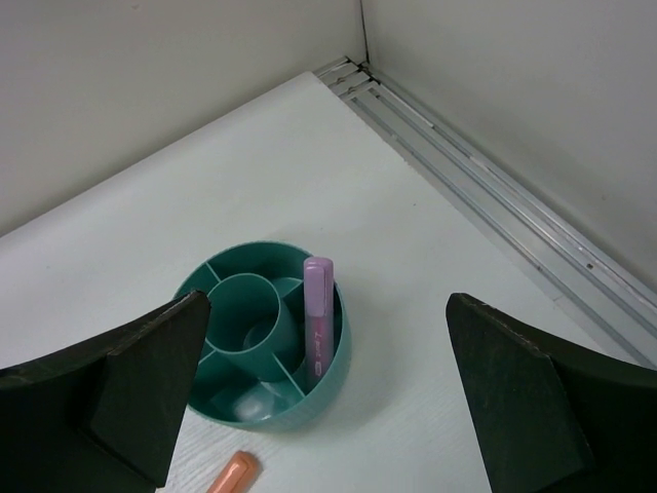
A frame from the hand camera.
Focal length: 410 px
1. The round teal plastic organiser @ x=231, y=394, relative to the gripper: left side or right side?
left
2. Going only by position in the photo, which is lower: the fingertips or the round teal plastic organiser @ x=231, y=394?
The round teal plastic organiser @ x=231, y=394
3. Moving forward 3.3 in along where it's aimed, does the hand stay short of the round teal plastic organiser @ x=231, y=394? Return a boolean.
False
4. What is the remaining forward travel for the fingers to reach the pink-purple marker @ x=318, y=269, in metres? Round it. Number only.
0.10
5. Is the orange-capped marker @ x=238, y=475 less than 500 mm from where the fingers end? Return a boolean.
True
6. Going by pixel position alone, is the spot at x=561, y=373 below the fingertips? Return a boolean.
True
